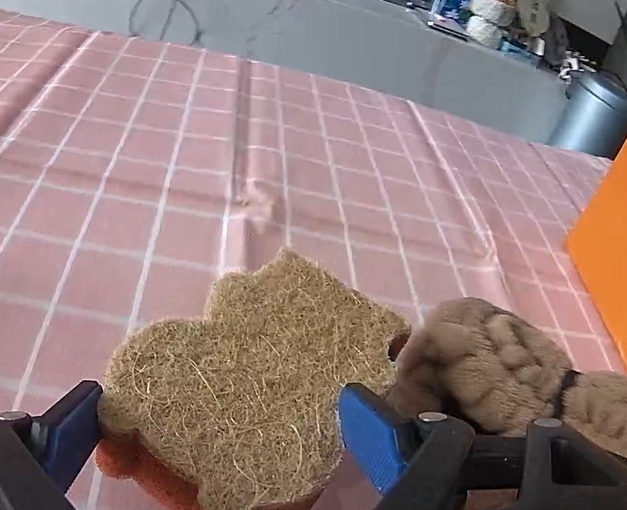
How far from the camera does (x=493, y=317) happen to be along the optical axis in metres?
0.232

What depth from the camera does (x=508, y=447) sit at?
102 mm

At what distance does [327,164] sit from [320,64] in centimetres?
122.0

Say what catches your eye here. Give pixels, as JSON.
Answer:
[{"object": "scouring sponge", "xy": [253, 390]}]

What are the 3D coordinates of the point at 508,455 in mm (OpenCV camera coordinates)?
(40, 39, 95)

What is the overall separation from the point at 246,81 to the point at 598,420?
0.419 metres

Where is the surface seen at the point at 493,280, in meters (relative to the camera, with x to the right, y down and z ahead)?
(0.126, 0.017, 0.355)

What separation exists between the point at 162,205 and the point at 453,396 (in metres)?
0.198

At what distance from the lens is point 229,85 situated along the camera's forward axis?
46.9cm

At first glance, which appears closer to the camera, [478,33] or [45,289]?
[45,289]

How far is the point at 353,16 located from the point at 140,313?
140.4cm

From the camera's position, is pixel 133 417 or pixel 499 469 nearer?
pixel 499 469

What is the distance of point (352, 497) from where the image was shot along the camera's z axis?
204 millimetres

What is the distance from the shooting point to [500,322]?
0.746ft

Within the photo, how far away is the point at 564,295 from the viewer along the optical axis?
0.374 m

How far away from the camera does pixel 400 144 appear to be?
0.479 m

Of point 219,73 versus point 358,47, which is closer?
point 219,73

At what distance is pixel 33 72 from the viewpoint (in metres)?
0.398
